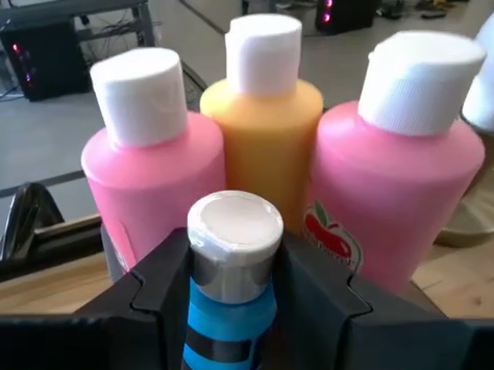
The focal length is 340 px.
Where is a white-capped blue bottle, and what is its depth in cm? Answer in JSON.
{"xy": [233, 219], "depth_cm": 9.3}
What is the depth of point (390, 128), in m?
0.102
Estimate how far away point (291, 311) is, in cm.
8.1
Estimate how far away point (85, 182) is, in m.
1.715
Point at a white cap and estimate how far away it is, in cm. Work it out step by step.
Pixel: (137, 77)
Edges: (101, 110), (183, 84)
Size in the image = √((183 - 101)² + (110 - 84)²) = 86 px
Real size ≈ 2.6 cm
Depth = focal length · real size / size in the image = 340 · 2.6 / 86 = 10.3 cm
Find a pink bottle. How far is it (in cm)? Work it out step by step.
Pixel: (152, 156)
Edges: (87, 176), (216, 125)
Size in the image = √((216 - 87)² + (176 - 125)²) = 139 px
Real size ≈ 4.7 cm
Depth = focal length · real size / size in the image = 340 · 4.7 / 139 = 11.5 cm
